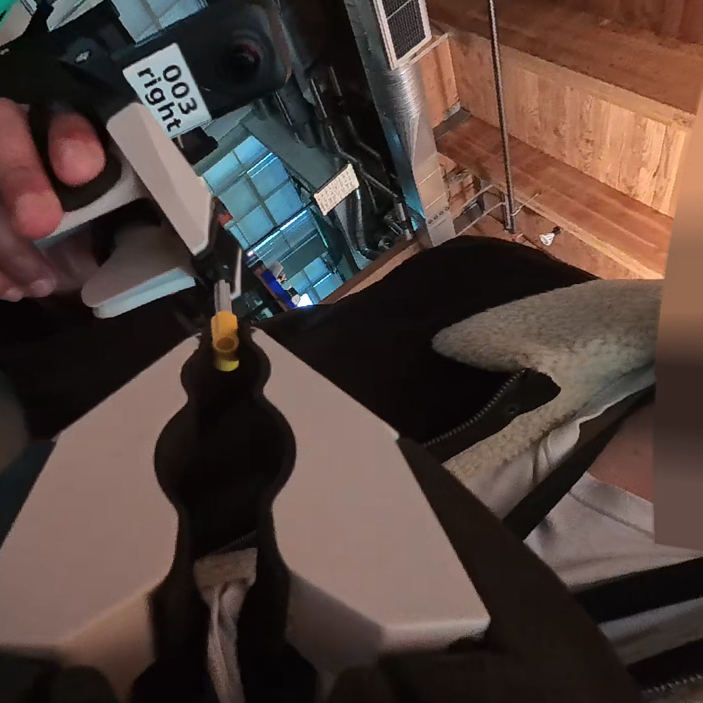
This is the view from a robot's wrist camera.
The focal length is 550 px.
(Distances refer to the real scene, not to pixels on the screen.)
For the log: distance between the spot at [272, 547] and the spot at [192, 71]? Use a full sentence.
Measured in 3D, the distance from the spot at [272, 547] to the spot at [192, 71] is 10.2 inches.
which is nearer, the spot at [194, 184] or the spot at [272, 547]
Use a full sentence.
When the spot at [194, 184] and the spot at [272, 547] are compared by distance to the camera, the closer is the spot at [272, 547].
Looking at this photo, is the spot at [192, 71] or the spot at [653, 160] farther from where the picture was taken? Use a full sentence.
Checking the spot at [192, 71] against the spot at [653, 160], the farther from the camera turns out to be the spot at [653, 160].
Next: the spot at [386, 289] or the spot at [592, 13], which is closer to the camera? Use a full sentence.
Of the spot at [386, 289] and the spot at [592, 13], nearest the camera position is the spot at [386, 289].
I'm checking: the spot at [265, 323] further than 30 inches from the camera?
No
